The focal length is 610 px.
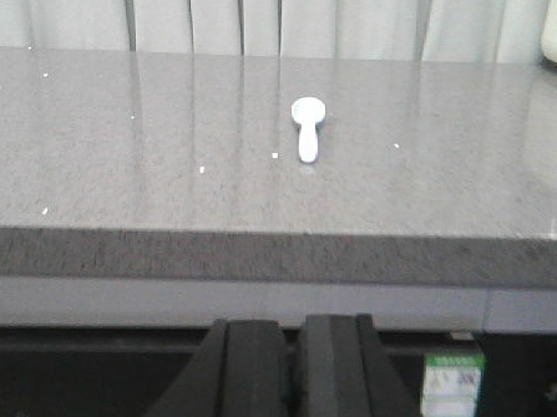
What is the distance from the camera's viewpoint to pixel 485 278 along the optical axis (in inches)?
17.62

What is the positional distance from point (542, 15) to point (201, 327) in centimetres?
80.3

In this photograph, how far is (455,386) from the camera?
1.611 feet

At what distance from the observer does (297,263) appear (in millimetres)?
443

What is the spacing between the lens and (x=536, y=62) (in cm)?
100.8

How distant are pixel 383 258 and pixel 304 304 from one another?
0.227 feet

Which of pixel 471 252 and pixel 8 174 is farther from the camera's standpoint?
pixel 8 174

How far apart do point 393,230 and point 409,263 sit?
0.03m

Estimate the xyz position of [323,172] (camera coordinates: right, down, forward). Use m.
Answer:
(0.040, -0.032, 0.540)

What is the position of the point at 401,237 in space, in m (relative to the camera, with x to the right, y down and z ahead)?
(0.087, 0.020, 0.432)

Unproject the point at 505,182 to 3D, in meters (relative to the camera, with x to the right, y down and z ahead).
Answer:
(0.195, -0.022, 0.527)

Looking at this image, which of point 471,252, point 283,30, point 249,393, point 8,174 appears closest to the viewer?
point 249,393

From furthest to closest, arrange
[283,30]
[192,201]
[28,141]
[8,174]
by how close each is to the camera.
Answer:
1. [283,30]
2. [28,141]
3. [8,174]
4. [192,201]

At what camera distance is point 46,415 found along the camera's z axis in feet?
1.61

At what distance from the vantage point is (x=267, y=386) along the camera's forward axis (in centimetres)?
9.7

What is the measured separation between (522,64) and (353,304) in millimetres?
710

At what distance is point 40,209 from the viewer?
0.46m

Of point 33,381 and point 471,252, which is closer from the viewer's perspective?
point 471,252

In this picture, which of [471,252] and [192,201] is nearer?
[471,252]

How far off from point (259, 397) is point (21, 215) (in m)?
0.40

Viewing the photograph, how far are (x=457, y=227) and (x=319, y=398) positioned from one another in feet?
1.23

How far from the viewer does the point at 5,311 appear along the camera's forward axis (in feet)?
1.52

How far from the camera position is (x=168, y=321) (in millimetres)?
469
